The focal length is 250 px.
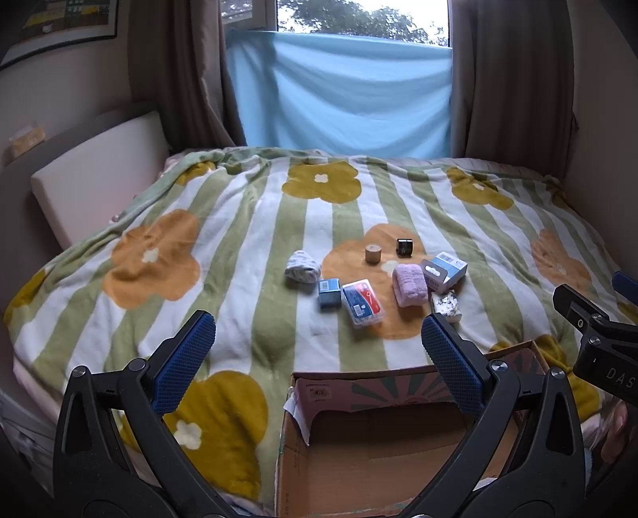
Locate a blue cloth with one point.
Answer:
(342, 92)

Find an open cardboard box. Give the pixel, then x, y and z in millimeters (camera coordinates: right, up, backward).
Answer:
[379,450], at (76, -251, -233)

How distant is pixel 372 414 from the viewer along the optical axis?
0.273m

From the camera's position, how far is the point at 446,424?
0.243 metres

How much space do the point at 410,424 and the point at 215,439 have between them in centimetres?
26.1

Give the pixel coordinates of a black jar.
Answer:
[405, 247]

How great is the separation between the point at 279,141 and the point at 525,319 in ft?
3.371

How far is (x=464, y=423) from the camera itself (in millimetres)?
237

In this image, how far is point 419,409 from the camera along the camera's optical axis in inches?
10.57

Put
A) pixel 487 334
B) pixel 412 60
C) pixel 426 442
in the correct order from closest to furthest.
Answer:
pixel 426 442
pixel 487 334
pixel 412 60

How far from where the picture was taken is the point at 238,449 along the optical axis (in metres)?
0.232

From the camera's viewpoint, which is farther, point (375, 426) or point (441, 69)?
point (441, 69)

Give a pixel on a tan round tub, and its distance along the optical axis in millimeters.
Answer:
(374, 254), 478 millimeters

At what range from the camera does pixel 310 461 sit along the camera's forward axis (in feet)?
0.745

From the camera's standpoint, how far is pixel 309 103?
843 millimetres

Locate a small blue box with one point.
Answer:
(330, 293)

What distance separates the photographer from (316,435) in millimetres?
257

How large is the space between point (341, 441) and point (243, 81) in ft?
3.639

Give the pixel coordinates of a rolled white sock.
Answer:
[302,267]

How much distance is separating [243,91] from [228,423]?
1043 mm

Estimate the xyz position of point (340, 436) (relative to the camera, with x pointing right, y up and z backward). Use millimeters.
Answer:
(27, -236, -253)

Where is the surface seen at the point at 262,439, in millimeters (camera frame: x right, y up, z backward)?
(-72, -238, -244)
